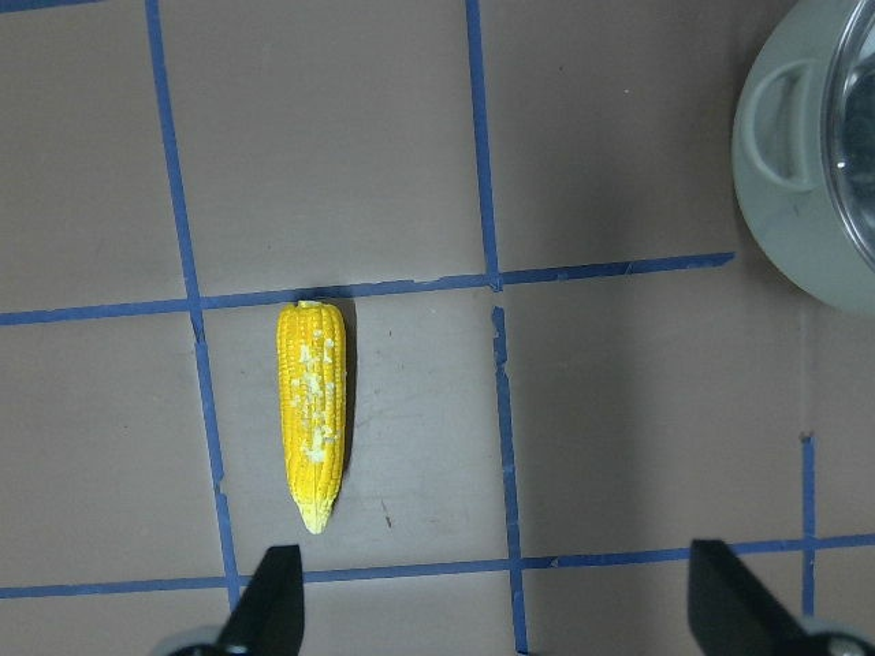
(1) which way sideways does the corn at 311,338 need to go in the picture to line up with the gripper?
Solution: right
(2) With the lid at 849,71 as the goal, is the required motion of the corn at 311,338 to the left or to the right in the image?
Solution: right
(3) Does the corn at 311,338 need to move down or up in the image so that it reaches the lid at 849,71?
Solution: up
